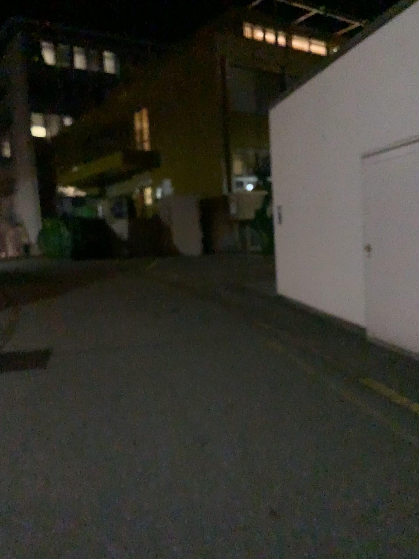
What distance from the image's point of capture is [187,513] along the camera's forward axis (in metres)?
2.41

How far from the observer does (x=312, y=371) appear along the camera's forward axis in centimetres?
454

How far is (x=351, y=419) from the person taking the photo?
3.48 m

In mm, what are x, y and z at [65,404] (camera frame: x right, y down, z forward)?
(-1166, 1064, 3863)

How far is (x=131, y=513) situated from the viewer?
243 cm

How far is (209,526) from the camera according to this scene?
231cm

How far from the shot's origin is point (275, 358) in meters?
4.98

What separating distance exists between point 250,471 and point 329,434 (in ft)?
2.44

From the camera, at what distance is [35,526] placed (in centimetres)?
234

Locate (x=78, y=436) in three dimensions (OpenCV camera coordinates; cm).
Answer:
(-90, 113, 327)

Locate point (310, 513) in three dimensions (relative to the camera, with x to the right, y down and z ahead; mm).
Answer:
(510, 1206, 2385)

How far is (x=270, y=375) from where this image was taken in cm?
446

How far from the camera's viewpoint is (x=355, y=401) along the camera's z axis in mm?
3793

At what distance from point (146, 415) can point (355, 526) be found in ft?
5.88

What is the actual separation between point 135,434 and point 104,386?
3.42 ft
